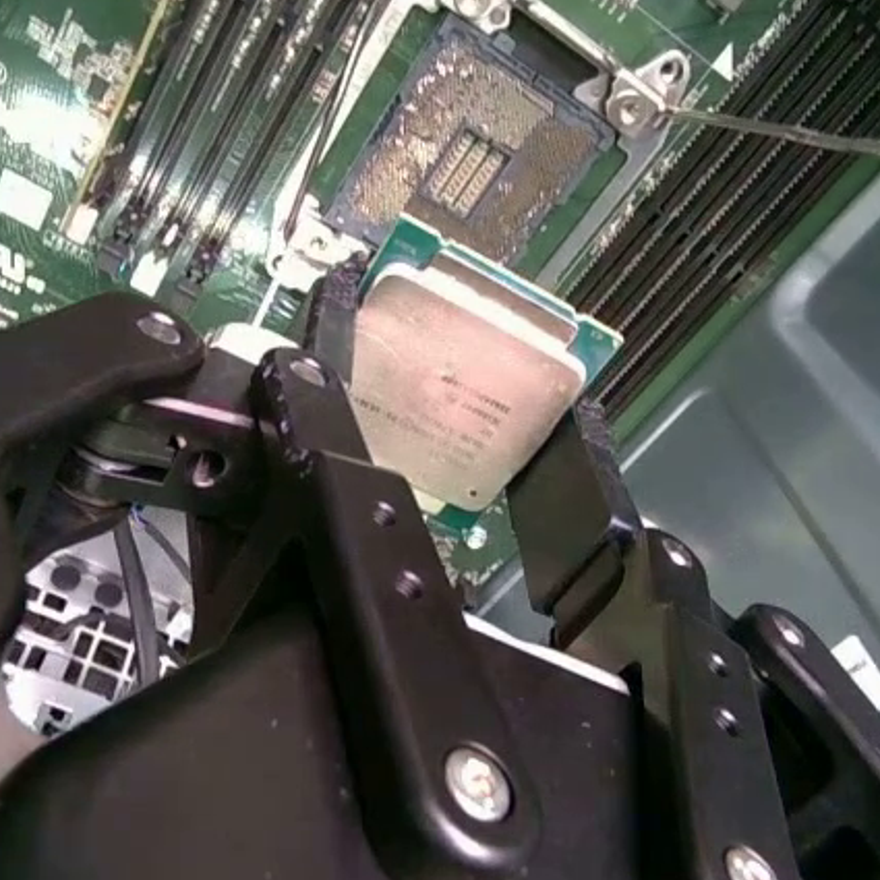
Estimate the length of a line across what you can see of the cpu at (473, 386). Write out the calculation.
Physical span ≈ 4.2 cm
Endpoints: (354, 316), (550, 431)
Span in the image = √((550 - 354)² + (431 - 316)²) = 227 px
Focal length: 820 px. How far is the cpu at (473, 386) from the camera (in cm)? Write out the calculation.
Distance = focal length · physical span / span in the image = 820 · 4.2 / 227 = 15.2 cm
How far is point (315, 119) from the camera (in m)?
0.202
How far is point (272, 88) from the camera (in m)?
0.198
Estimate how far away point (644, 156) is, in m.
0.207
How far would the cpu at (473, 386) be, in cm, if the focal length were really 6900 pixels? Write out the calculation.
Distance = focal length · physical span / span in the image = 6900 · 4.2 / 227 = 127.7 cm
